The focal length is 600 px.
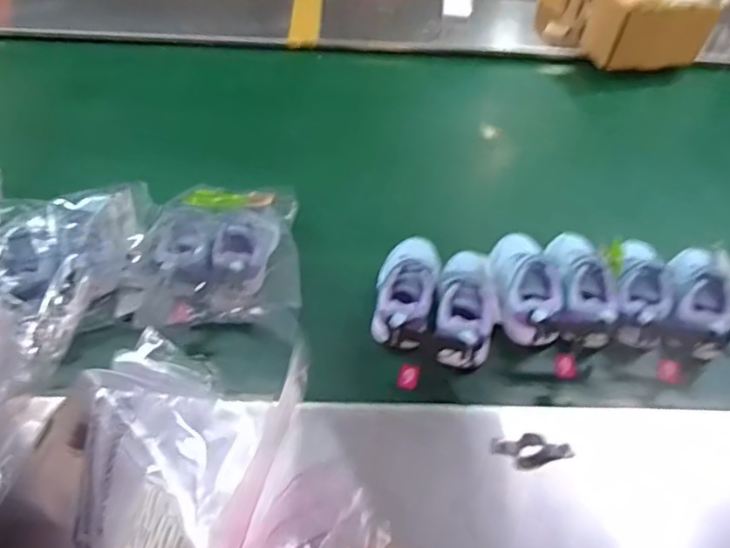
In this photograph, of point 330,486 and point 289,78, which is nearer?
point 330,486

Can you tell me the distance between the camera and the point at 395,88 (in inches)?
46.79

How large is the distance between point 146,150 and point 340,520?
0.965m

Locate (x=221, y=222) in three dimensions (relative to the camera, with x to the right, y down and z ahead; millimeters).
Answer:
(-175, -65, 727)

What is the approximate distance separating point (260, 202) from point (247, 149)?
465 mm

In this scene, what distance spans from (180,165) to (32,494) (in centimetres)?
79.9

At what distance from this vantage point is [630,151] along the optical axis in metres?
1.155

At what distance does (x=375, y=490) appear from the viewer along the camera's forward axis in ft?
1.947

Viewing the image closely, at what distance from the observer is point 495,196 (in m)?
1.258

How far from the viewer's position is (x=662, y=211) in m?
1.151

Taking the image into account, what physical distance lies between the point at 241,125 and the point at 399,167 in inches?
13.41

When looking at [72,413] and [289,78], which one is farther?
[289,78]

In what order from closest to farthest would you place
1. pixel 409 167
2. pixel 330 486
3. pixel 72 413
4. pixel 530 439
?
pixel 330 486 < pixel 72 413 < pixel 530 439 < pixel 409 167

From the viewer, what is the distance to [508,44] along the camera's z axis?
120.7 cm

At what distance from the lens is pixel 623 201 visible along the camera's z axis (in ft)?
3.866

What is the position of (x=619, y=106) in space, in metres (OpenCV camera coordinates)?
(0.494, -0.328, 1.142)

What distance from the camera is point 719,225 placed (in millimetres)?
1099

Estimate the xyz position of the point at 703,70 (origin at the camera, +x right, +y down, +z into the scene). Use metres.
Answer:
(0.648, -0.394, 1.125)

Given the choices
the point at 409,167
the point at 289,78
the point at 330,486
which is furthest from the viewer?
the point at 409,167

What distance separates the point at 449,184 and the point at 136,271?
0.749m

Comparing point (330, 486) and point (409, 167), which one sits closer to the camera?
point (330, 486)

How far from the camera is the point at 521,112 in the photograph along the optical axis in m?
1.194

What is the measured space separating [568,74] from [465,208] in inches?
13.22
